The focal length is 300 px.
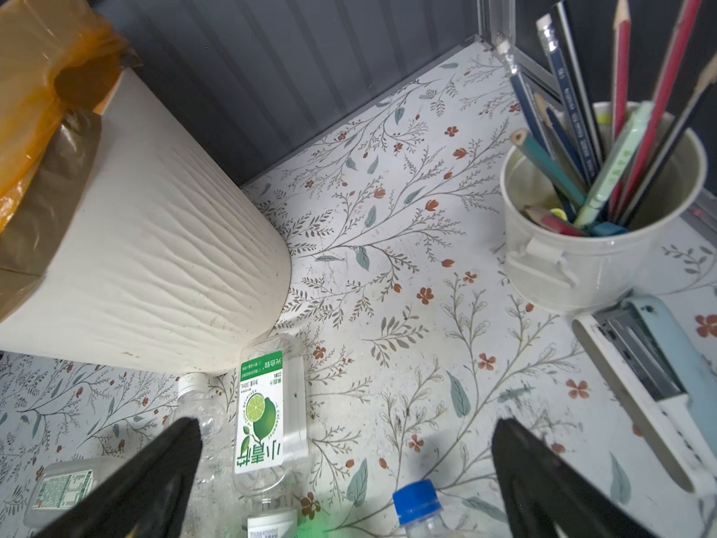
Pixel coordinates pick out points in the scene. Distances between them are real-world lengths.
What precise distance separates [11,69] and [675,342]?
0.408 meters

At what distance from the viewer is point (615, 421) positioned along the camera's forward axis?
8.49 inches

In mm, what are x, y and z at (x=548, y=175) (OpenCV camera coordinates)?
(128, -59, 207)

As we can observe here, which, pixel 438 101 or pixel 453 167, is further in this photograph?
pixel 438 101

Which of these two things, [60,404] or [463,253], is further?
[60,404]

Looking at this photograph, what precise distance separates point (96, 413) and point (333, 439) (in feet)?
1.298

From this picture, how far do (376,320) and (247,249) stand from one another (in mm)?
153

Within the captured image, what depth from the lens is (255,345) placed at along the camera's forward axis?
331mm

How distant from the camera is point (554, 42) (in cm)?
17.9

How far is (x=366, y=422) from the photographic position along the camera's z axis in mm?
282

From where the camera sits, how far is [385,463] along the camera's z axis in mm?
261

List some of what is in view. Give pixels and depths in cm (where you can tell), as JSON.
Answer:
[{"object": "stapler", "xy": [667, 381], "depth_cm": 19.6}, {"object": "pencil cup", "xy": [593, 233]}, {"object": "lime-labelled bottle", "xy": [265, 409], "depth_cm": 28.3}]

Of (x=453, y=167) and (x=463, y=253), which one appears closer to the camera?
(x=463, y=253)

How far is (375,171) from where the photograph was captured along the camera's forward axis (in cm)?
41.5

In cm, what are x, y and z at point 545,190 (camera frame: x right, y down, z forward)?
(14.7, -5.8, 24.2)

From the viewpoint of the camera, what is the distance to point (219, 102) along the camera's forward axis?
0.457 m

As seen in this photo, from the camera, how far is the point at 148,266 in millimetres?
226

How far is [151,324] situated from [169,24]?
36.3cm
